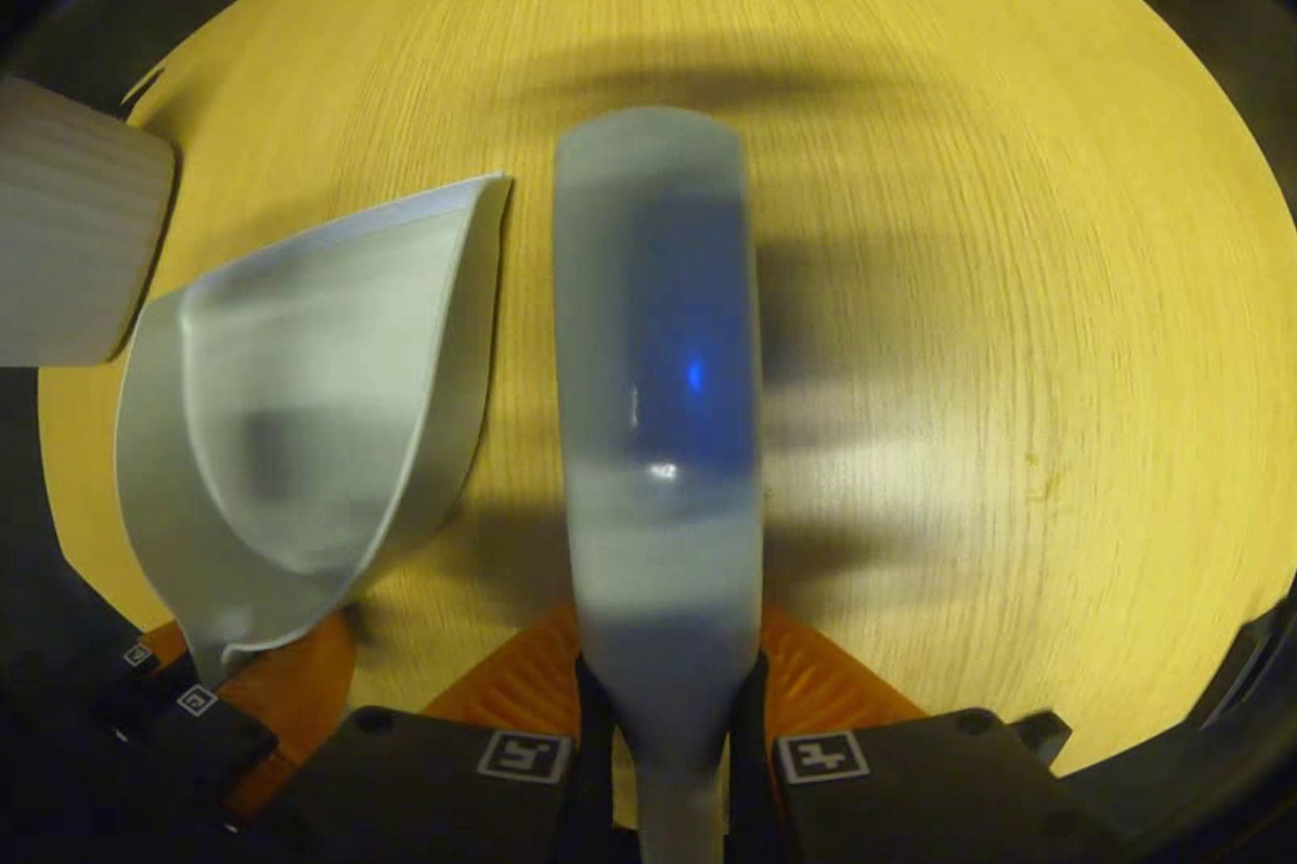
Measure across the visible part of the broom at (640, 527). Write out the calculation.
Physical size ≈ 3.5 cm
Edges: (569, 531), (762, 521)
Apparent size = sqrt((762 - 569)^2 + (531 - 521)^2) = 193 px
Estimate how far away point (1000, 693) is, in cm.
12.1
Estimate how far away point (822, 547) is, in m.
0.130
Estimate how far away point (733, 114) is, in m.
0.130
